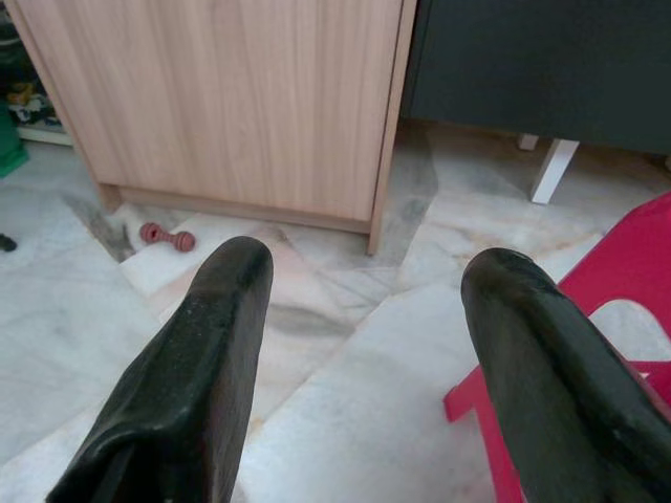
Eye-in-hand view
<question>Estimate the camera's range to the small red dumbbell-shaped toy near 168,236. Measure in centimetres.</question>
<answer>82.5 cm.</answer>
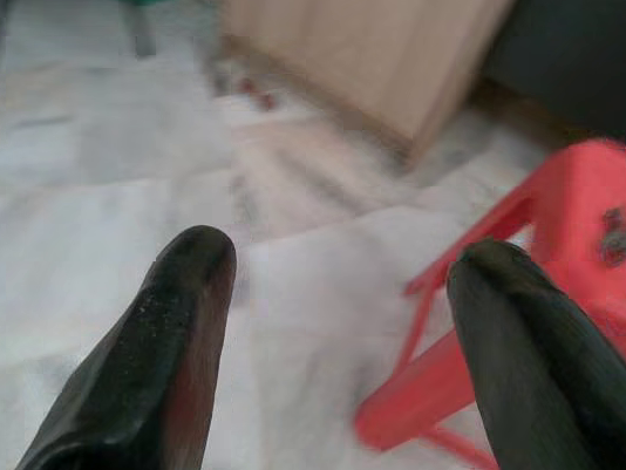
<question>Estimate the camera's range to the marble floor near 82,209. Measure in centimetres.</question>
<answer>87.1 cm.</answer>
